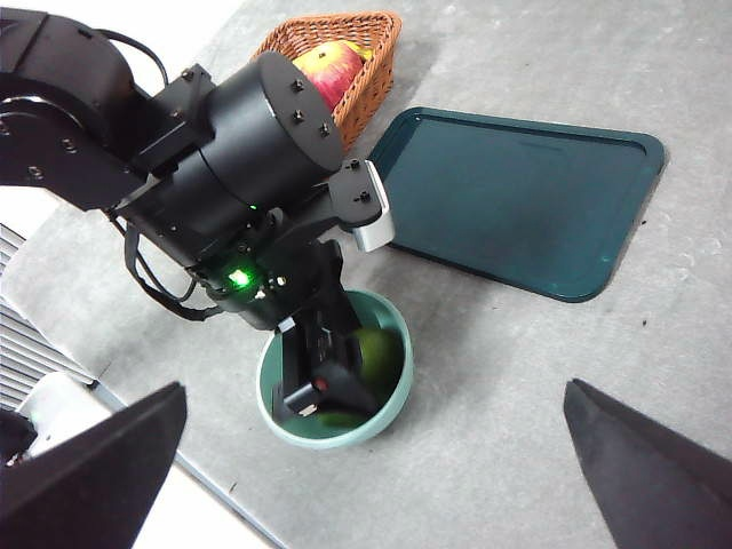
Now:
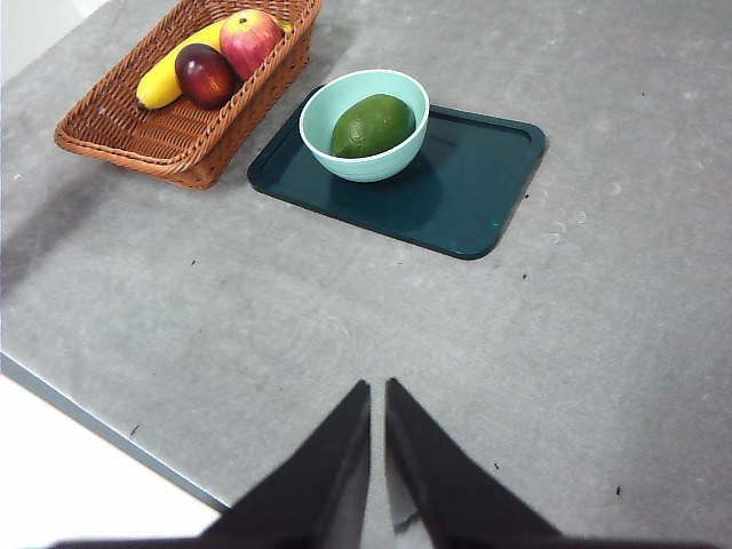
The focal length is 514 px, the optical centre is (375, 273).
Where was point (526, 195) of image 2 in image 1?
[643, 221]
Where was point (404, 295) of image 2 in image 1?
[499, 346]
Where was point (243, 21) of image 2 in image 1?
[322, 55]
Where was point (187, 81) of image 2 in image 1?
hidden
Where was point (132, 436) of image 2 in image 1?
[231, 493]
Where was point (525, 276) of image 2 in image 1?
[645, 322]
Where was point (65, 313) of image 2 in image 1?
[173, 363]
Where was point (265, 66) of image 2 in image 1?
[346, 101]
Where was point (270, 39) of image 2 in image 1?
[350, 70]
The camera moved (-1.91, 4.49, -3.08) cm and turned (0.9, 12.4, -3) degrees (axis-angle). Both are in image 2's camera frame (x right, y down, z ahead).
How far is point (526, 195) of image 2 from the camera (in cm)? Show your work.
Match in image 1: (643, 221)
Lens distortion: small
Without the rotation = (643, 221) rotated by (-0.9, -12.4, 3) degrees = (516, 243)
Disparity in y = 243 - 195 = 48 px
Pixels from centre = 243 - 273 = -30 px
Depth = (focal length * move down - pixels from centre * move ahead) / disparity = (514 * 4.49 - (-30) * (-3.08)) / 48 = (2307.86 - 92.4) / 48 = 2215.46 / 48 = 46.2 cm
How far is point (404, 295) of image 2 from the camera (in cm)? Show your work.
Match in image 1: (499, 346)
Lens distortion: small
Without the rotation = (499, 346) rotated by (-0.9, -12.4, 3) degrees = (382, 356)
Disparity in y = 356 - 295 = 61 px
Pixels from centre = 356 - 273 = 83 px
Depth = (focal length * move down - pixels from centre * move ahead) / disparity = (514 * 4.49 - 83 * (-3.08)) / 61 = (2307.86 - (-255.64)) / 61 = 2563.5 / 61 = 42.0 cm
